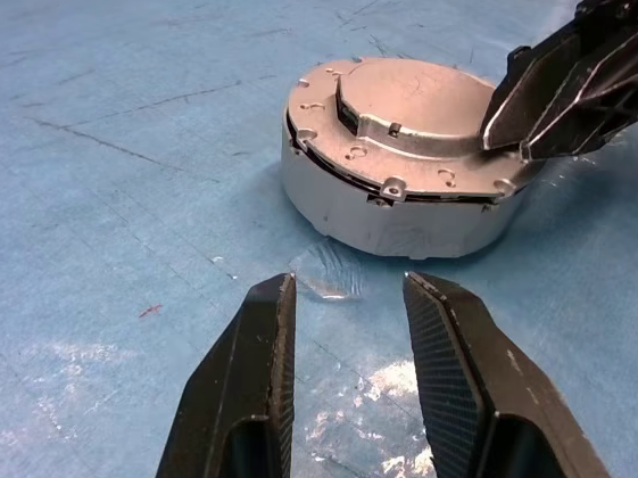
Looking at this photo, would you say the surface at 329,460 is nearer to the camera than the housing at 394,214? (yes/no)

yes

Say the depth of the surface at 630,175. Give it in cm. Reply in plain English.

Along the camera's viewing axis, the surface at 630,175 is 22.2 cm out.

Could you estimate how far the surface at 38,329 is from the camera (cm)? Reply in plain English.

Along the camera's viewing axis, the surface at 38,329 is 13.3 cm out.

